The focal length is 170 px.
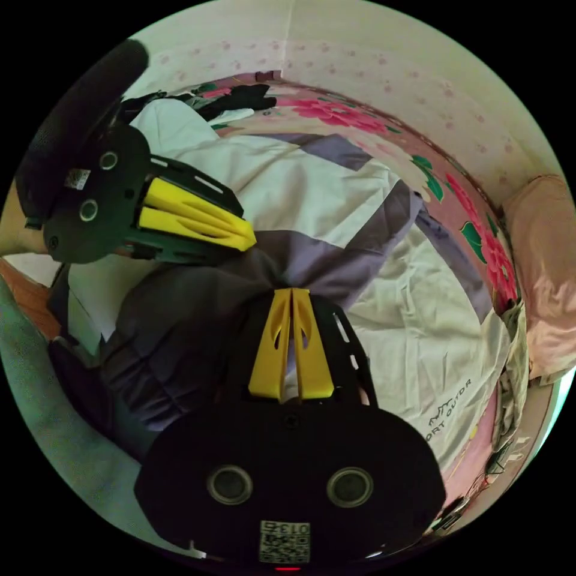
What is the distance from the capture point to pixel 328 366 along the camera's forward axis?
0.226ft

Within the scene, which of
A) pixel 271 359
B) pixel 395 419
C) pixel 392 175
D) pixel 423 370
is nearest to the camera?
pixel 395 419

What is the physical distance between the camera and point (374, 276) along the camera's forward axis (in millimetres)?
184

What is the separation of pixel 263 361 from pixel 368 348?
0.437 ft

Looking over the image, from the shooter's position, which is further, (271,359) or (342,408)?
(271,359)

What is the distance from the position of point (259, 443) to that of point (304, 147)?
0.36 m

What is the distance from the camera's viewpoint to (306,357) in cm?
7.3

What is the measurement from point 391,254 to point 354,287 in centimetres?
9.1

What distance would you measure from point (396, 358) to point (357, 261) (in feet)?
0.38

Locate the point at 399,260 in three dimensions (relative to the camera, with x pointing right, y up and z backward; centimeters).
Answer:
(15.0, 4.6, -20.0)

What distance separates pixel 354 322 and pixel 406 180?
0.42 meters

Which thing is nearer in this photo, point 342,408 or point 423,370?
point 342,408

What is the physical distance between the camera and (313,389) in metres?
0.06

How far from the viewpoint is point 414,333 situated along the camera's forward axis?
0.17 metres

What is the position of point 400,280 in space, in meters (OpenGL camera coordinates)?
(0.143, 0.018, -0.192)

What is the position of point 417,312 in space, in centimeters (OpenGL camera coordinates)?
(16.3, -2.3, -18.0)

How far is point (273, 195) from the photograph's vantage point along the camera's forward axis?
0.19 meters

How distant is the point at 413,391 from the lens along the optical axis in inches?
5.99

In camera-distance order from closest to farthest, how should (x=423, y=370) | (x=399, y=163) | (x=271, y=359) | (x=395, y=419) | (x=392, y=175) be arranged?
(x=395, y=419), (x=271, y=359), (x=423, y=370), (x=392, y=175), (x=399, y=163)

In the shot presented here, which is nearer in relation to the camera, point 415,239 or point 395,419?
point 395,419

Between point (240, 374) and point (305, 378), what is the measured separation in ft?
0.09

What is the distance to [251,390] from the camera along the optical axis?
0.197 ft

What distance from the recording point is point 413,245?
21.0 cm
